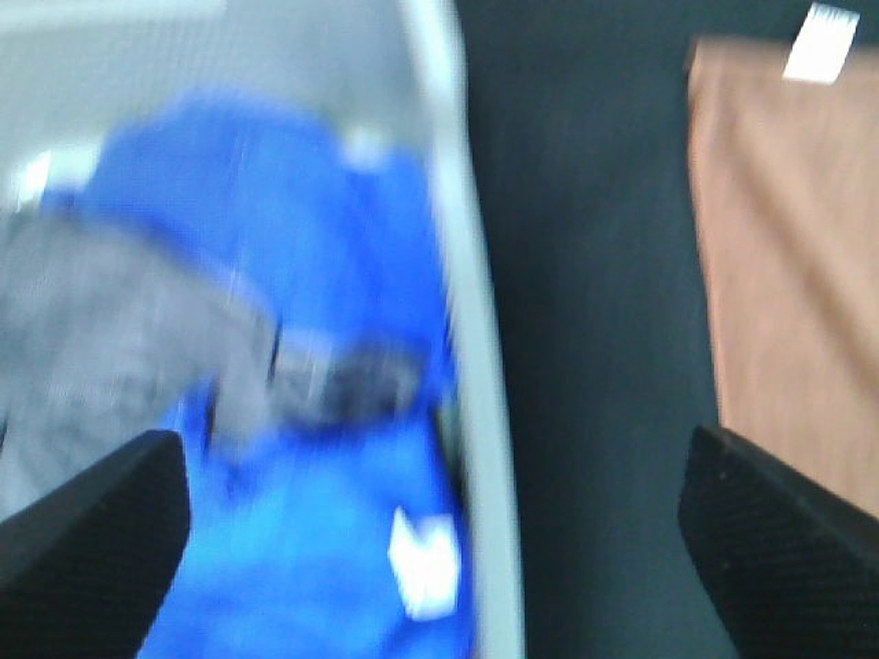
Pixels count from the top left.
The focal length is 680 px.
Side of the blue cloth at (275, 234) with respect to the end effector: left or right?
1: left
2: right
1: left
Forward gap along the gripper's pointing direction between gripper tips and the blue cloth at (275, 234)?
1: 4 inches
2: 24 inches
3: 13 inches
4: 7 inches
4: 7 inches
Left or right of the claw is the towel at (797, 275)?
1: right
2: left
1: right
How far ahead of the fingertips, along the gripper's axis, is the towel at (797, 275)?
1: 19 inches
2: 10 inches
2: 10 inches
